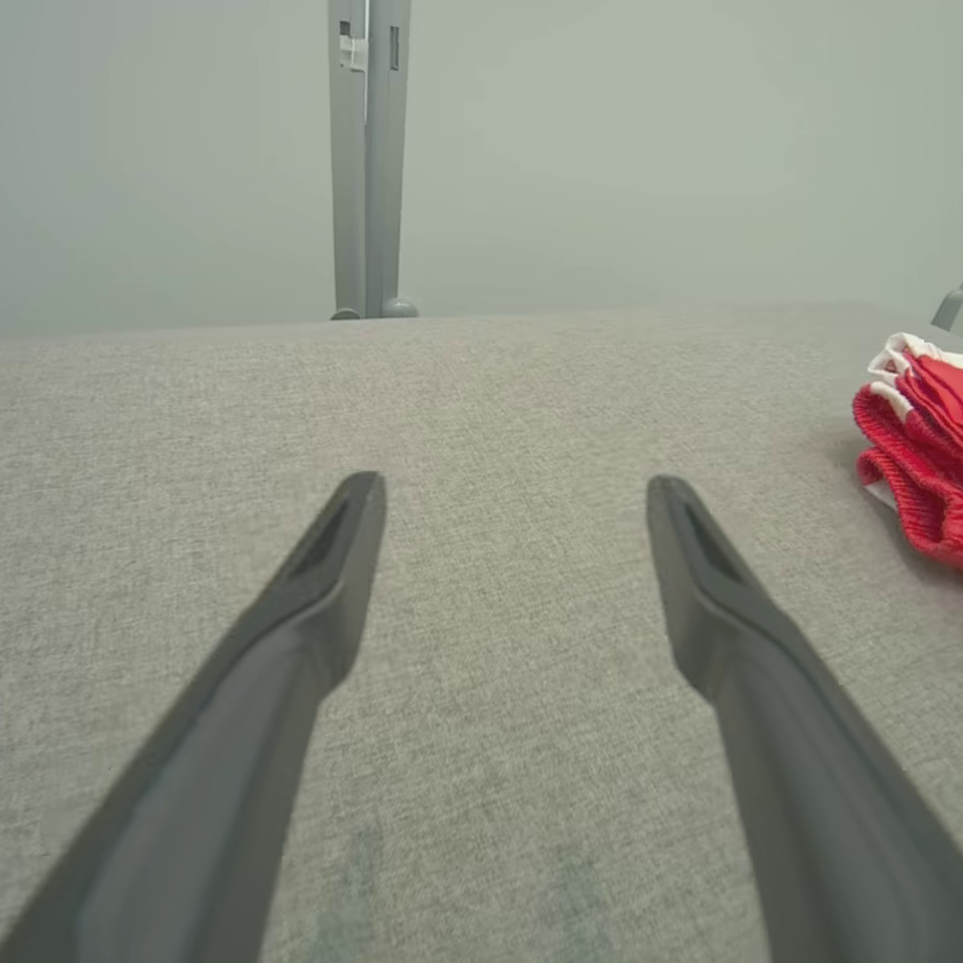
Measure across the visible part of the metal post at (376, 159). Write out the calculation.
Real size ~ 7.0 cm
Edge pixels: (331, 159), (402, 159)
Size in the image = 402 - 331 = 71 px
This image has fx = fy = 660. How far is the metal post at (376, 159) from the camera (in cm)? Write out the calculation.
Depth = focal length * real size / size in the image = 660 * 7.0 / 71 = 65.1 cm
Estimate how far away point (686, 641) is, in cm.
8.7
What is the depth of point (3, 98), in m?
0.492
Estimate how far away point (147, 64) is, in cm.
51.7
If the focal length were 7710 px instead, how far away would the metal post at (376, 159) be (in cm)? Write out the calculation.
Depth = focal length * real size / size in the image = 7710 * 7.0 / 71 = 760.1 cm
